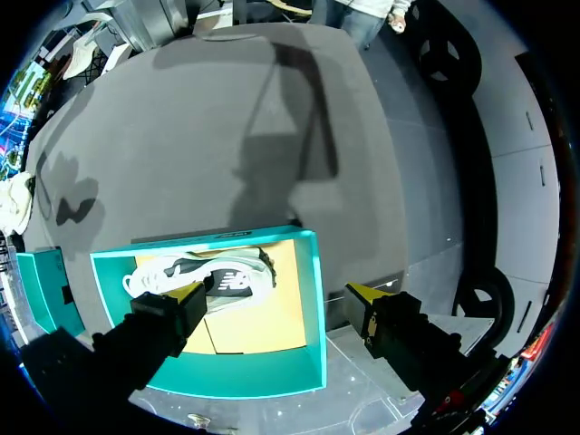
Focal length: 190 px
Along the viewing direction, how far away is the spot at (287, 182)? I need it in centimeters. 37.2
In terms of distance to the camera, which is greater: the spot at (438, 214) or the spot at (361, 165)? spot at (438, 214)
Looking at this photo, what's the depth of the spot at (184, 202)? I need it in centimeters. 34.8
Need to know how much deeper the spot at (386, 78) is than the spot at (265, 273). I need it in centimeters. 97.1
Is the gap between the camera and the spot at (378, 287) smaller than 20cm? nope
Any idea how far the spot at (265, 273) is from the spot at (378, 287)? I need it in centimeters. 29.3
